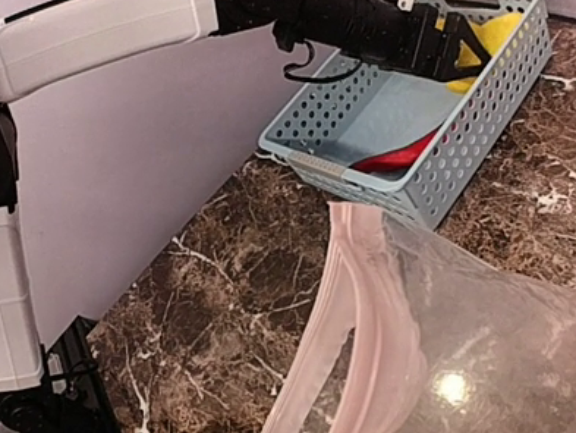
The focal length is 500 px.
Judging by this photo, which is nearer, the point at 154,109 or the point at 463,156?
the point at 463,156

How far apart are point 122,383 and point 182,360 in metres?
0.098

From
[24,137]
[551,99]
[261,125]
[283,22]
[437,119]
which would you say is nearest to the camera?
[283,22]

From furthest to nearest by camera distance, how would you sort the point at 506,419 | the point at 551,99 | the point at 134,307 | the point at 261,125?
the point at 261,125 > the point at 134,307 > the point at 551,99 > the point at 506,419

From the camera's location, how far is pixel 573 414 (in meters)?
0.269

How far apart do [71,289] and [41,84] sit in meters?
0.421

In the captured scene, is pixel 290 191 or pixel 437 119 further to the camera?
pixel 290 191

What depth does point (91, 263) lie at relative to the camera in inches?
26.56

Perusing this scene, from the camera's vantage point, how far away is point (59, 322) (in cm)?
67.7

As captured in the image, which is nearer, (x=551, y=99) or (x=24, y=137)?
(x=551, y=99)

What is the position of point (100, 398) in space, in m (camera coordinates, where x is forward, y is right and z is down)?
(0.554, -0.229, 0.218)

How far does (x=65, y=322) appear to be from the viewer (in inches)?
26.83

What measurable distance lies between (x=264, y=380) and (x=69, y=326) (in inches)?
15.36

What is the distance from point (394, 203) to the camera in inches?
16.67

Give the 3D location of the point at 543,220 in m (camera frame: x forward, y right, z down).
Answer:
(0.387, 0.215, 0.000)

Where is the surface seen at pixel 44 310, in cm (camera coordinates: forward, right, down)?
(66.0, -35.3, 13.1)

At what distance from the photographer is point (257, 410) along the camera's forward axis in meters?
0.431

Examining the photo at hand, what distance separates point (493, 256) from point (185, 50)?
466 mm

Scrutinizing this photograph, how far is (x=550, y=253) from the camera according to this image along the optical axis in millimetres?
366

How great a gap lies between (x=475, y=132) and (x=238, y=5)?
23.4 cm

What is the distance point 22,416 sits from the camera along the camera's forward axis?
1.378 feet

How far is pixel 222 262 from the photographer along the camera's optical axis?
58.5 centimetres

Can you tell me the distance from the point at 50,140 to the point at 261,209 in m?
0.285
